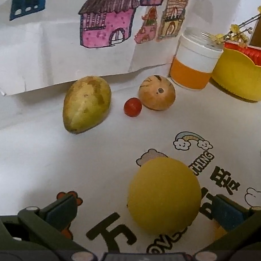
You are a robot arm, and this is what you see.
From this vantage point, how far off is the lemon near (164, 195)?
Estimated at 14.1 centimeters.
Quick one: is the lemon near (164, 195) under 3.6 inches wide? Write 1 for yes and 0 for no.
1
